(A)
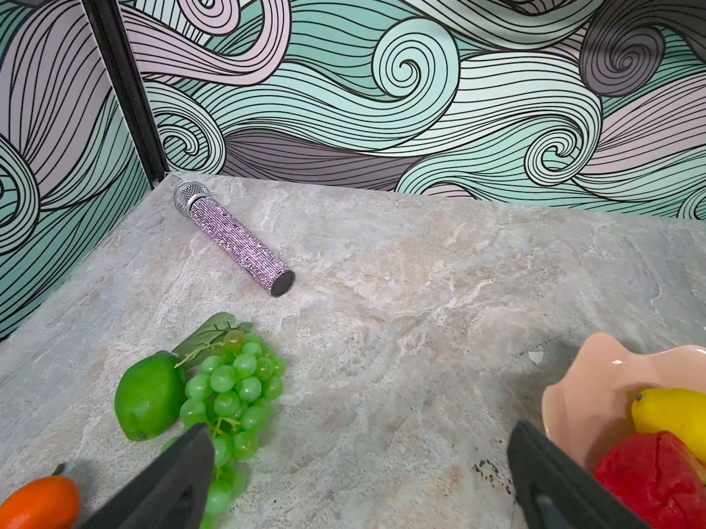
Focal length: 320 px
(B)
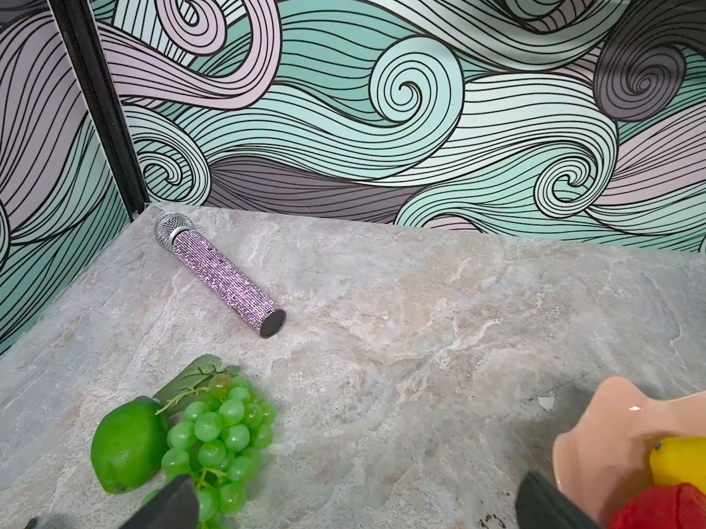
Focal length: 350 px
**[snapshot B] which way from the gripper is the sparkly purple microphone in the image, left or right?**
left

